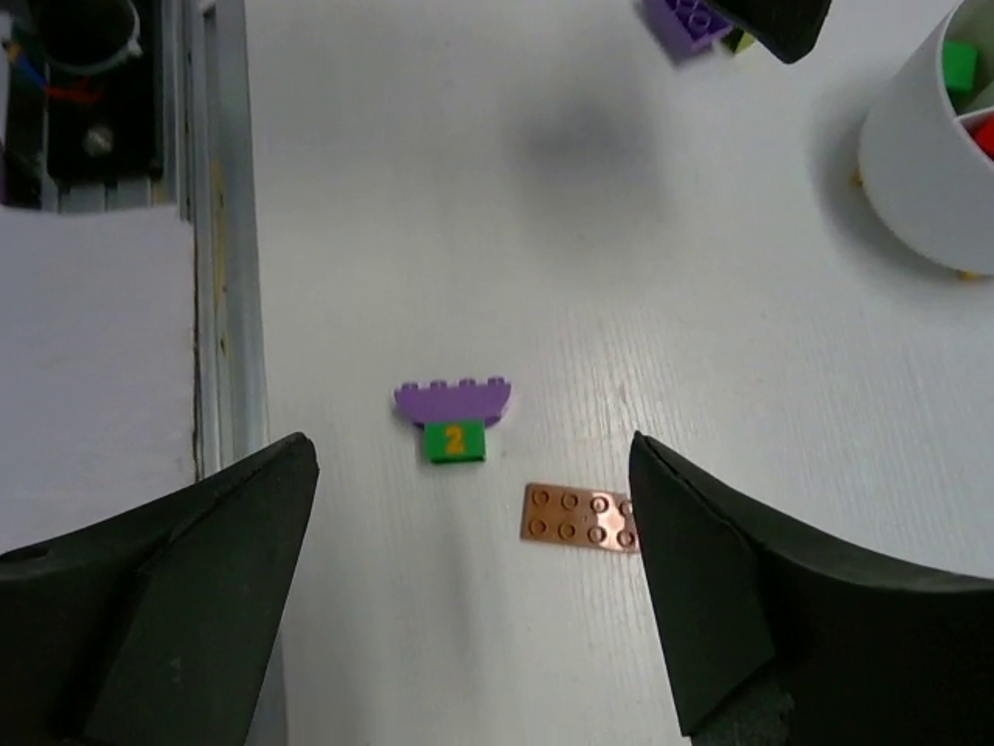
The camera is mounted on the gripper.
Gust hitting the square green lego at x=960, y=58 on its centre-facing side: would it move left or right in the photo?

Right

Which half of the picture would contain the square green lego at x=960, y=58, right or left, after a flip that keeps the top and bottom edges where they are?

Left

